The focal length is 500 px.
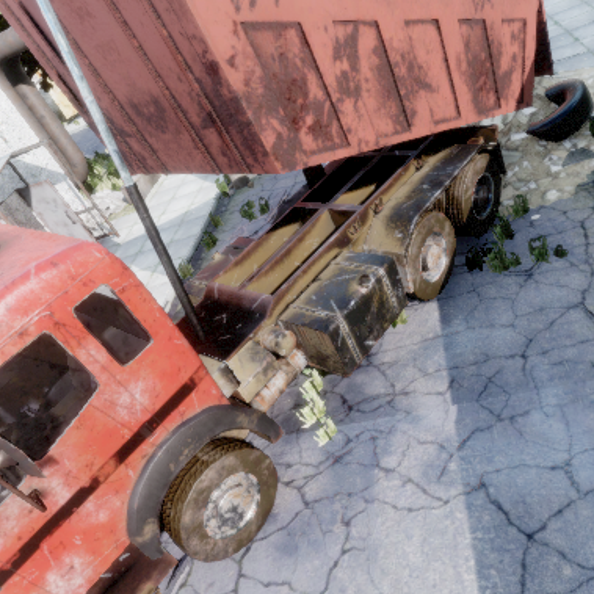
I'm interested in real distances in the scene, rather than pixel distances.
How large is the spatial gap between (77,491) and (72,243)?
193cm

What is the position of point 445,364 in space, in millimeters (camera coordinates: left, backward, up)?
(-1979, -6446, -906)

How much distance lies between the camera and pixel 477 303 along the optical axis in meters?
7.10

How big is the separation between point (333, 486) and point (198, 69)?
448 cm

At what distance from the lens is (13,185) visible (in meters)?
14.4

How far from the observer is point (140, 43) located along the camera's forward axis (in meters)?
4.74

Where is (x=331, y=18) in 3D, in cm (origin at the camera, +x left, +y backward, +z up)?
(-34, -495, 259)

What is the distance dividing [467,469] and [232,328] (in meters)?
3.18

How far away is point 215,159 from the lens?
538 centimetres

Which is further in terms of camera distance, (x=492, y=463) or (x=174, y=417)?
(x=492, y=463)

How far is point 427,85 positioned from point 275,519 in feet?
17.9

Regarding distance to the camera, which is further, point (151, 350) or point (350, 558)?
point (350, 558)

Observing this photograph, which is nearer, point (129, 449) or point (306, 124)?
point (129, 449)

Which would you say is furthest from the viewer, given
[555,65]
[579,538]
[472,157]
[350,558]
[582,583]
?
[555,65]

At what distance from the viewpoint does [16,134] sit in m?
15.0

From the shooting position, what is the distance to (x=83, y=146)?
29.0m

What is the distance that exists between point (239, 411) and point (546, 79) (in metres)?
9.52

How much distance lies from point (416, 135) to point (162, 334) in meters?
3.87

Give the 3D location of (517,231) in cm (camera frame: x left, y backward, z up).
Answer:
(-359, -800, 104)

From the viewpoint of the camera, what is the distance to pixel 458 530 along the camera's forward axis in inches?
185

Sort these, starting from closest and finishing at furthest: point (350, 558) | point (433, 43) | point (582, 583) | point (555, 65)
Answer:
point (582, 583), point (350, 558), point (433, 43), point (555, 65)

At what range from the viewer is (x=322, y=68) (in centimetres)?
496

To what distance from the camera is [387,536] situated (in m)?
4.95
